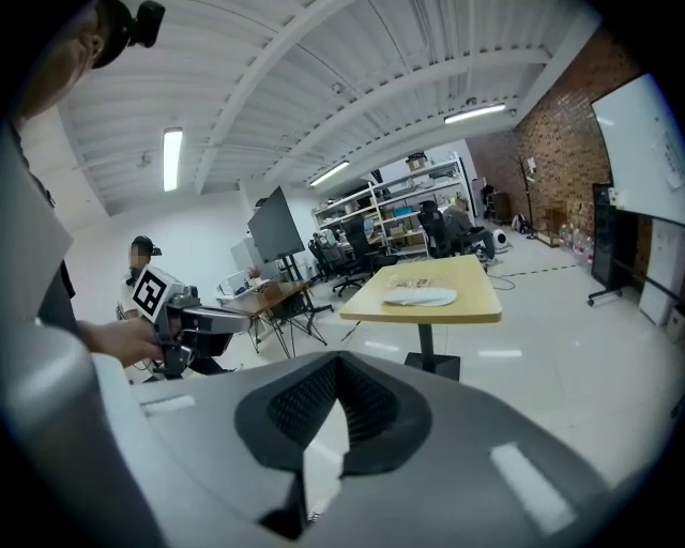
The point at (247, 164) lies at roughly 247 cm from the camera.
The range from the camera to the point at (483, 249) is 225 cm.
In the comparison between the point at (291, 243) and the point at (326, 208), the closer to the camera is the point at (291, 243).
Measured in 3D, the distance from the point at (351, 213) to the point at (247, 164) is 254 cm.
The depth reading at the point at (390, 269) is 105 cm.
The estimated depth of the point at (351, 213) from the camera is 390 cm.
